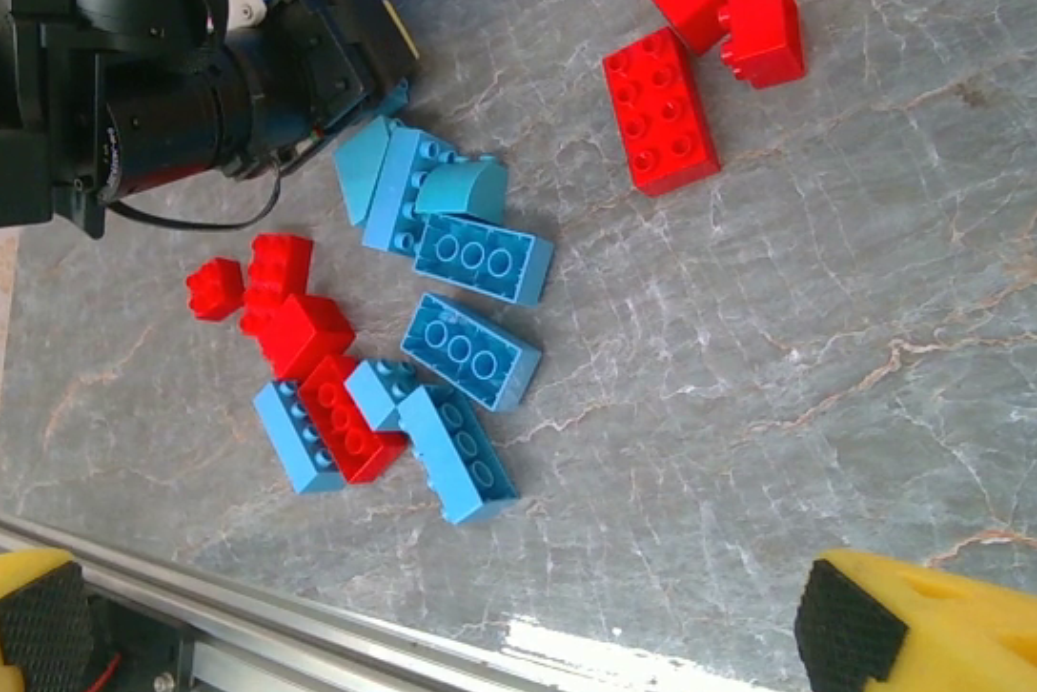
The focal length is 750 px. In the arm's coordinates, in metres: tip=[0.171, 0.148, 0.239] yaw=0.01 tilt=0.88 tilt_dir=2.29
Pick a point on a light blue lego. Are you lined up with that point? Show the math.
Light blue lego: at (454, 342)
Going straight down, the gripper lands at: (829, 481)
Offset right in the picture ≈ -0.152 m
Offset up in the picture ≈ 0.062 m
Picture right, in the arm's axes = (cos(yaw), sin(yaw)) = (cos(0.01), sin(0.01)) = (1.000, 0.010)
Picture up, in the arm's axes = (-sin(yaw), cos(yaw)) = (-0.010, 1.000)
Move = offset right × picture right + offset up × picture up = -0.152 × (1.000, 0.010) + 0.062 × (-0.010, 1.000) = (-0.153, 0.060) m
Goal = tip + move = (0.171, 0.148) + (-0.153, 0.060) = (0.018, 0.208) m
Length of the move = √((-0.153)² + 0.060²) = 0.164 m
Lined up (within 0.02 m)? 0.164 ≥ 0.02, so no
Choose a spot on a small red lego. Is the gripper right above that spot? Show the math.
Small red lego: at (763, 52)
Going straight down, the gripper lands at: (829, 481)
Offset right in the picture ≈ -0.003 m
Offset up in the picture ≈ 0.158 m
Picture right, in the arm's axes = (cos(yaw), sin(yaw)) = (cos(0.01), sin(0.01)) = (1.000, 0.010)
Picture up, in the arm's axes = (-sin(yaw), cos(yaw)) = (-0.010, 1.000)
Move = offset right × picture right + offset up × picture up = -0.003 × (1.000, 0.010) + 0.158 × (-0.010, 1.000) = (-0.005, 0.158) m
Goal = tip + move = (0.171, 0.148) + (-0.005, 0.158) = (0.166, 0.306) m
Length of the move = √((-0.005)² + 0.158²) = 0.158 m
Lined up (within 0.02 m)? 0.158 ≥ 0.02, so no
